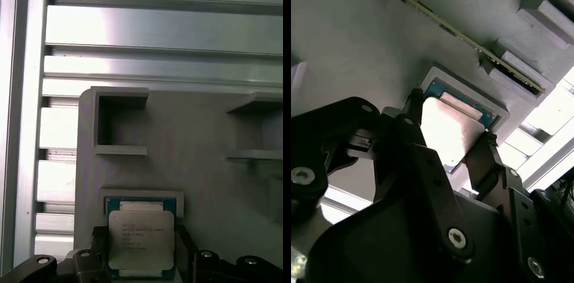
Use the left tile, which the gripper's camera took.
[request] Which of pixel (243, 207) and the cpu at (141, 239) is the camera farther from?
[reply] It would be pixel (243, 207).
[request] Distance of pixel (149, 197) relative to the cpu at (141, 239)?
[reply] approx 2.7 cm
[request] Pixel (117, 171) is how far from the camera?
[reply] The camera is 16.8 cm from pixel (117, 171).
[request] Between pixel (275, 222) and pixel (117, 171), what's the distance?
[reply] Roughly 12.2 cm.
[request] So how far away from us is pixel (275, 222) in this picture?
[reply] I'd estimate 17.5 cm.
